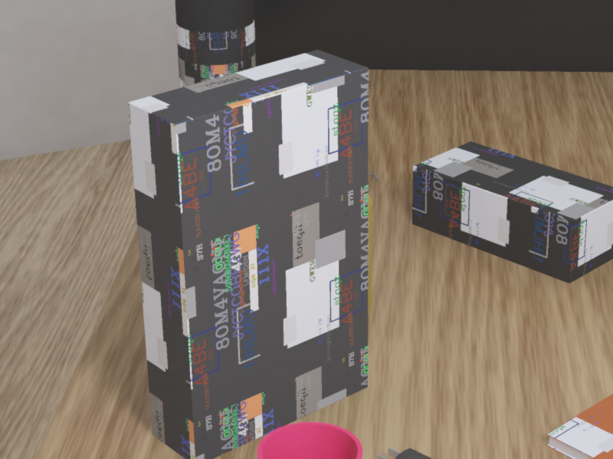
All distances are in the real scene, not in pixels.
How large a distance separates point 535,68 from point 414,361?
785 millimetres

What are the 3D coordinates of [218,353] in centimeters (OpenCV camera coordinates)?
(-6.6, 9.3, 109.3)

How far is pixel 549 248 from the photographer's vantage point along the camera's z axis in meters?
1.39

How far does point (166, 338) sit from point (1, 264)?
2279 millimetres

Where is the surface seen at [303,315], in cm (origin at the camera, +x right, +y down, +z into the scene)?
(-0.3, 6.7, 113.9)

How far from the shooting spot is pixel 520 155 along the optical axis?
167.3cm

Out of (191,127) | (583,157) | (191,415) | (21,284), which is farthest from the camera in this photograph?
(21,284)

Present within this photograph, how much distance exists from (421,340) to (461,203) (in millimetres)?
210

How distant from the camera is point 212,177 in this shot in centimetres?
103.3

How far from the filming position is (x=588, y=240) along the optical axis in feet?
4.54

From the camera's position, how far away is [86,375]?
124.4 centimetres

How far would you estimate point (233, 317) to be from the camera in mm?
1091

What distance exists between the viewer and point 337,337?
3.848 ft

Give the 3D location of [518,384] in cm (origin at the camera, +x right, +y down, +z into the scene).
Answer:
(17.7, 13.0, 121.9)

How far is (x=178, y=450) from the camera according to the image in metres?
1.13

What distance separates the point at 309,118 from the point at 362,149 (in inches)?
2.56

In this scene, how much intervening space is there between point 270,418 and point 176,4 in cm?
62.5

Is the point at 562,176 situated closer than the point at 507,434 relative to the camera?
No

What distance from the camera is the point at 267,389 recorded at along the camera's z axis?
113.9 centimetres

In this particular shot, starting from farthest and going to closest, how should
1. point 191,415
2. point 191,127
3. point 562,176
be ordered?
point 562,176
point 191,415
point 191,127

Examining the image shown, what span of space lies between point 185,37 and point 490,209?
41.9cm

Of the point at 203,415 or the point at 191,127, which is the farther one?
the point at 203,415

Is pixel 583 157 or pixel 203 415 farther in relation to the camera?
pixel 583 157
